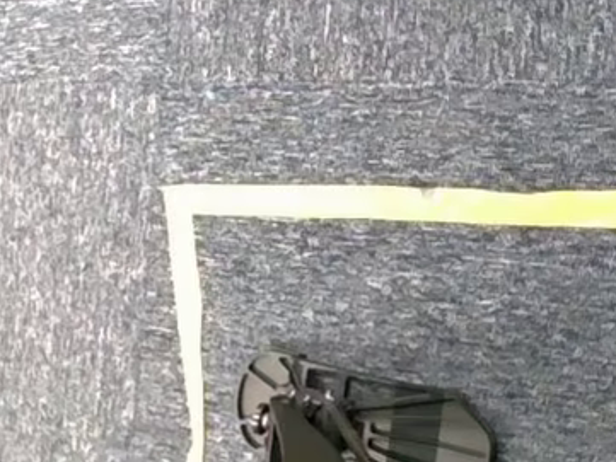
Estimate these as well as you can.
Question: Which lies at a shorter distance from the camera: the point at <523, 323> or the point at <84, 244>?
Answer: Looks like the point at <523, 323>.

Question: The point at <316, 367> is how far from the camera?
Answer: The depth is 45.2 cm.

Question: the point at <72, 408> or the point at <451, 288> nearer to camera
Answer: Closer: the point at <451, 288>

